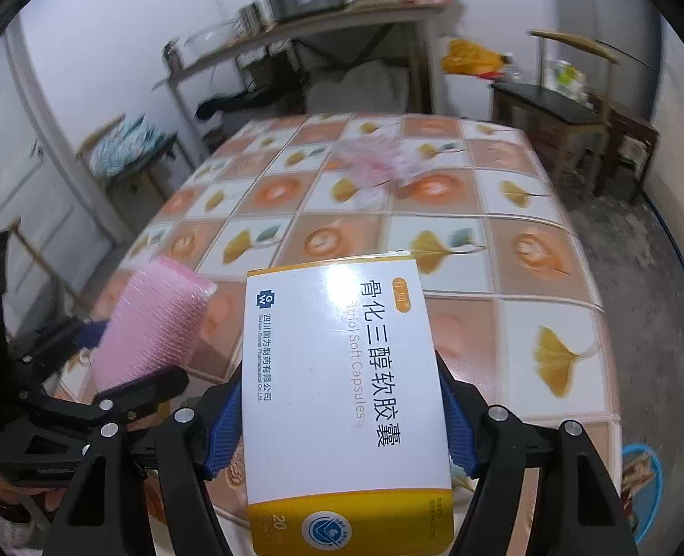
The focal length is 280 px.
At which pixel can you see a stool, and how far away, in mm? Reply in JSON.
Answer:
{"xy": [153, 155], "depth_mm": 1033}

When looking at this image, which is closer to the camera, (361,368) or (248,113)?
(361,368)

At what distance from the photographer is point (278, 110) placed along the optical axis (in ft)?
3.575

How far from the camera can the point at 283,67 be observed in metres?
1.484

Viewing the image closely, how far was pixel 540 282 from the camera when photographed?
0.193m

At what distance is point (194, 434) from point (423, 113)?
1.709 m

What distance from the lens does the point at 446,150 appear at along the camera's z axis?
348 millimetres

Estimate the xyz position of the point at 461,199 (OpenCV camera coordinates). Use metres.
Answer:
(0.128, -0.084, 0.275)

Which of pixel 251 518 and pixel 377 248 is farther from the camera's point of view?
pixel 377 248

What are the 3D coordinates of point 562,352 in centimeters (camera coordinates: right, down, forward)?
(16.0, 5.2, 15.4)

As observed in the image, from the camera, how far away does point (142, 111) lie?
1.104 meters

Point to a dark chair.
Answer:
[558,104]

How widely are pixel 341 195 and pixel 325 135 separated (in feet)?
0.676

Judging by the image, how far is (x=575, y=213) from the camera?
0.831 metres

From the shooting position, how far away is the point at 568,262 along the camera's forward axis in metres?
0.199

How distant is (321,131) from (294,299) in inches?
18.05

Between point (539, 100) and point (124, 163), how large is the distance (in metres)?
1.820

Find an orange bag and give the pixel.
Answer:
(471, 53)

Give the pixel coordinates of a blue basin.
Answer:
(643, 485)

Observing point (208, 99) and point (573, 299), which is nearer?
point (573, 299)

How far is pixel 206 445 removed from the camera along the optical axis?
2.50 inches
